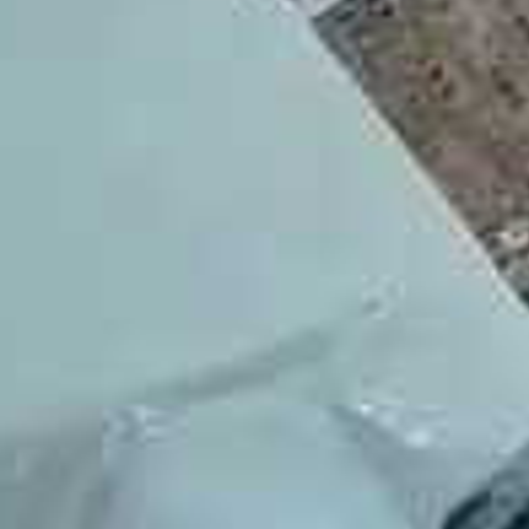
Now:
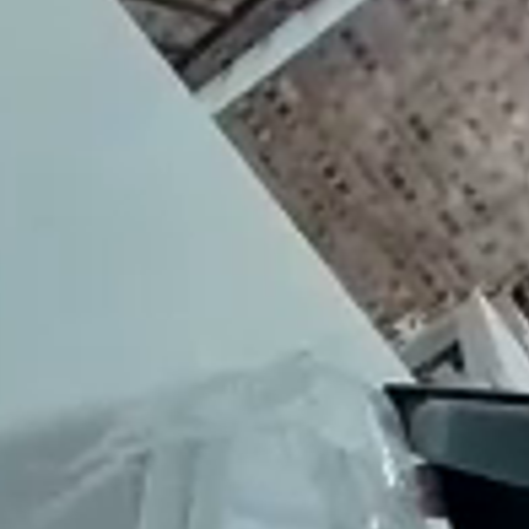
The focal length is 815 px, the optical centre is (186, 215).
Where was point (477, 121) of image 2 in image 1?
out of view
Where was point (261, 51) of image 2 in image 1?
out of view
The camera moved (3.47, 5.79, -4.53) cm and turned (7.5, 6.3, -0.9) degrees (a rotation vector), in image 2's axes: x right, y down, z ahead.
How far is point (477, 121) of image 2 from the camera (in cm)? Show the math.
In image 1: out of view, so can't triangulate
Estimated depth ≈ 294.1 cm
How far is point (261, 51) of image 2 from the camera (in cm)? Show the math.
In image 1: out of view, so can't triangulate
Estimated depth ≈ 297.6 cm
